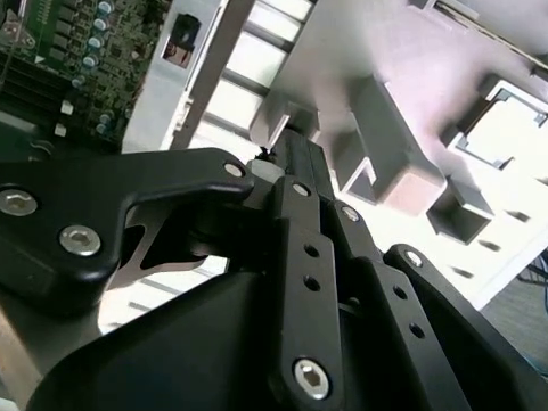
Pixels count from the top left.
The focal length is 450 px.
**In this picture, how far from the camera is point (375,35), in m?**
0.324 metres

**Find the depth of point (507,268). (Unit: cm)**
45.9 centimetres

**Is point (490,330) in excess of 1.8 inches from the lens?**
Yep

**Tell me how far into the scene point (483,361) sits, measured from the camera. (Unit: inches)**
3.7 inches

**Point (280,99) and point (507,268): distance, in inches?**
11.5 inches

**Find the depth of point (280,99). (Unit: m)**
0.348 metres

